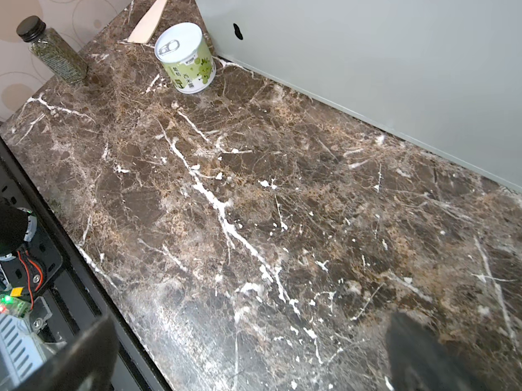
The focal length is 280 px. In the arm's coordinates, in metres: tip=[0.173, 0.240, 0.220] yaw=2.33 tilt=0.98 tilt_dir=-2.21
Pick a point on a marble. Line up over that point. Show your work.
Marble: pixel (261, 222)
Going straight down, the gripper lands at: (302, 328)
Gap right in the image ≈ -0.037 m
Gap up in the image ≈ 0.104 m
Image right, in the arm's axes = (cos(yaw), sin(yaw)) = (cos(2.33), sin(2.33)) = (-0.688, 0.725)
Image up, in the arm's axes = (-sin(yaw), cos(yaw)) = (-0.725, -0.688)
Move = gap right · image right + gap up · image up = -0.037 · (-0.688, 0.725) + 0.104 · (-0.725, -0.688) = (-0.050, -0.098) m
Goal = tip + move = (0.173, 0.240) + (-0.050, -0.098) = (0.123, 0.142) m
Distance to move = √((-0.050)² + (-0.098)²) = 0.110 m
Already lined up (within 0.02 m)? 0.110 ≥ 0.02, so no
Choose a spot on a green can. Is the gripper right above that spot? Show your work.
Green can: pixel (183, 54)
Going straight down, the gripper lands at: (302, 328)
Gap right in the image ≈ -0.129 m
Gap up in the image ≈ 0.322 m
Image right, in the arm's axes = (cos(yaw), sin(yaw)) = (cos(2.33), sin(2.33)) = (-0.688, 0.725)
Image up, in the arm's axes = (-sin(yaw), cos(yaw)) = (-0.725, -0.688)
Move = gap right · image right + gap up · image up = -0.129 · (-0.688, 0.725) + 0.322 · (-0.725, -0.688) = (-0.145, -0.315) m
Goal = tip + move = (0.173, 0.240) + (-0.145, -0.315) = (0.028, -0.075) m
Distance to move = √((-0.145)² + (-0.315)²) = 0.347 m
Lined up (within 0.02 m)? 0.347 ≥ 0.02, so no
